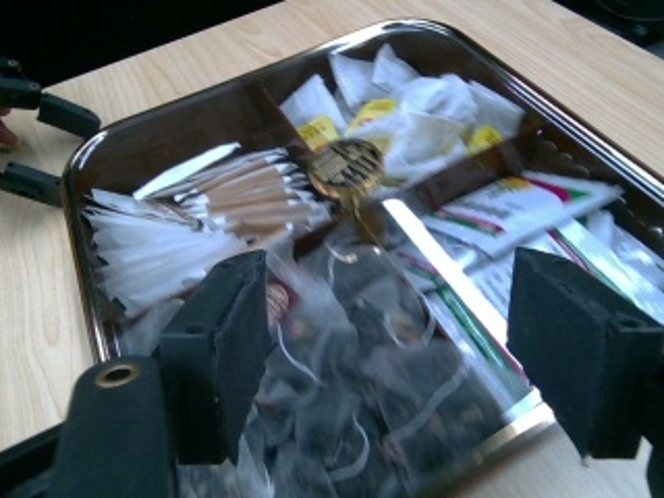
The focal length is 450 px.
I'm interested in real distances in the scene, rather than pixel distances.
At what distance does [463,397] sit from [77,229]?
196 millimetres

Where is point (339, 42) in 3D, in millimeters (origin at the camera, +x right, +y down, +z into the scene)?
(5, -136, 296)

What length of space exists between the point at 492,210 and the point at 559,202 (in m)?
0.031

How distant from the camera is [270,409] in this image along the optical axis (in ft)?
0.554

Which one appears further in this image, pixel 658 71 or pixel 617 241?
pixel 658 71

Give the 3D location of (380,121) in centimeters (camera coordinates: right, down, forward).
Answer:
(2.8, -7.2, 25.2)

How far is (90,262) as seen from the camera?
21.5 centimetres

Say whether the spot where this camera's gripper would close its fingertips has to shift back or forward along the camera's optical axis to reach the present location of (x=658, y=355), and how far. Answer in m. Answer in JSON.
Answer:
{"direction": "back", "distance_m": 0.050}

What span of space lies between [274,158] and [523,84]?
0.490ft

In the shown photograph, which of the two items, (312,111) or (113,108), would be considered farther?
(113,108)

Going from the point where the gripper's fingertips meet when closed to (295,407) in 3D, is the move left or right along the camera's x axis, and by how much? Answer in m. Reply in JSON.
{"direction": "left", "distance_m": 0.027}

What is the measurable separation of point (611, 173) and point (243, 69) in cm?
30.7

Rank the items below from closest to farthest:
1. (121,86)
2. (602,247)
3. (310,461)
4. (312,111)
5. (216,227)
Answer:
(310,461), (602,247), (216,227), (312,111), (121,86)

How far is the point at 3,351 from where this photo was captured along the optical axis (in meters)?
0.262

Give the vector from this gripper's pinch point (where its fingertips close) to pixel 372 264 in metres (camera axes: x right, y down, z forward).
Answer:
(0.004, 0.000, 0.085)

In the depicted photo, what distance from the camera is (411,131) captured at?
25.3cm

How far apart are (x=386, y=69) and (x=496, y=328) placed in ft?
0.642

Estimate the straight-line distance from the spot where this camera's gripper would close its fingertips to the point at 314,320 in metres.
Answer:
0.077

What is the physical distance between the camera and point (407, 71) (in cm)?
31.0

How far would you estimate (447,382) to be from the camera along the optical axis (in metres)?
0.162

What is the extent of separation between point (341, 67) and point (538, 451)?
0.807 feet

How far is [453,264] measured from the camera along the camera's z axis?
203mm

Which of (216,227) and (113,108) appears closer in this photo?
(216,227)

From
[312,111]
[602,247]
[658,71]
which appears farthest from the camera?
[658,71]

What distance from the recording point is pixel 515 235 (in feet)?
0.655

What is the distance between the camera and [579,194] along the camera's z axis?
216mm

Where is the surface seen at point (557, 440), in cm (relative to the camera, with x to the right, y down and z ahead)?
(10.2, 8.7, 19.9)
